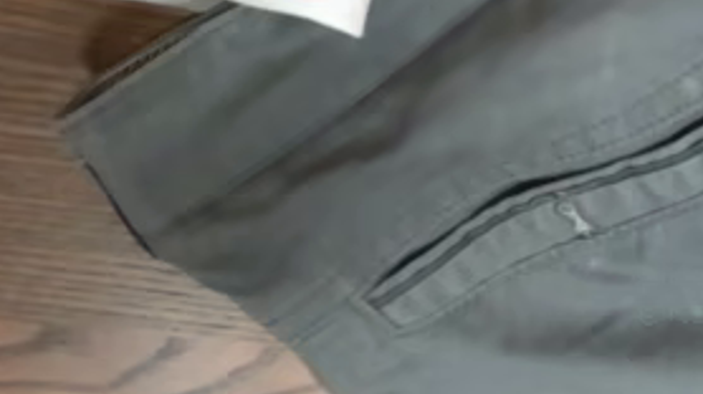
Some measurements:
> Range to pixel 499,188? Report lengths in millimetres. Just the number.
247
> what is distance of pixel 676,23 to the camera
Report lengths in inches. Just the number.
9.0
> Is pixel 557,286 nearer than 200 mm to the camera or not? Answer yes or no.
No
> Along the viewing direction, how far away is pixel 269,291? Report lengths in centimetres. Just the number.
26.0
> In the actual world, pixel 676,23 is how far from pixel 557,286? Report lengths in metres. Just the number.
0.089
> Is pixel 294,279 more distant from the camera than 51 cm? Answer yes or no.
No
